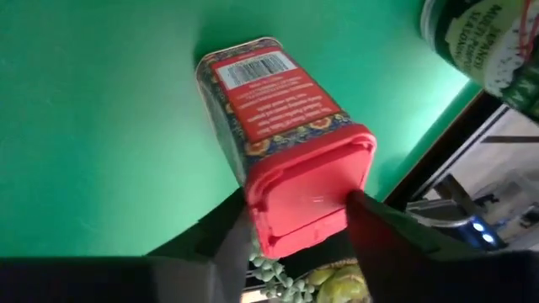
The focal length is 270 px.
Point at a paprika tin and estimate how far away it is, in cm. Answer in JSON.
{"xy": [278, 126], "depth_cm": 9.1}
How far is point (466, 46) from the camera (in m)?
0.134
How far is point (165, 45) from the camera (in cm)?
13.0
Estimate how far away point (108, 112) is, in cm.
14.6
